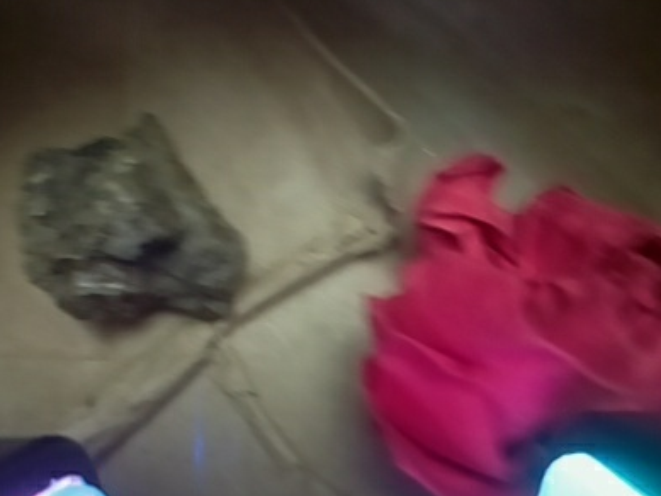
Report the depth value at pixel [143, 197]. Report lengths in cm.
8.2 centimetres, roughly.
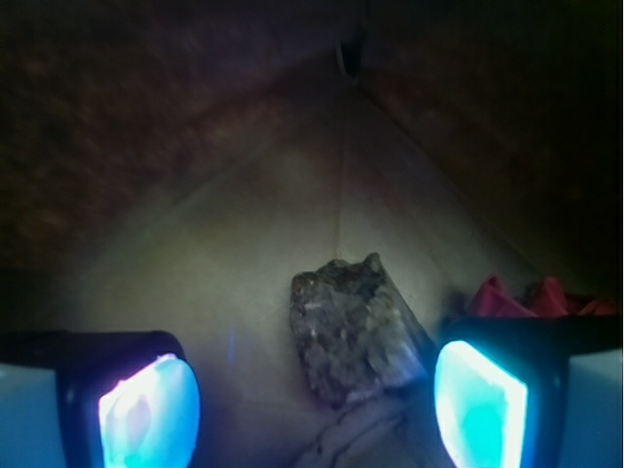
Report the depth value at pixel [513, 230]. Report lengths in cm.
9.5 centimetres, roughly.
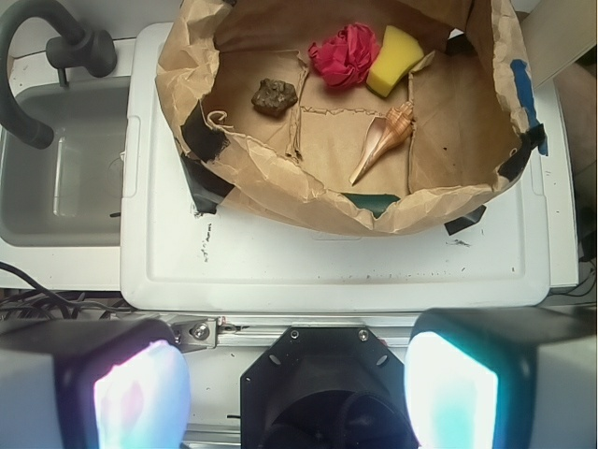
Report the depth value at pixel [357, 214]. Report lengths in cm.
17.2 centimetres, roughly.
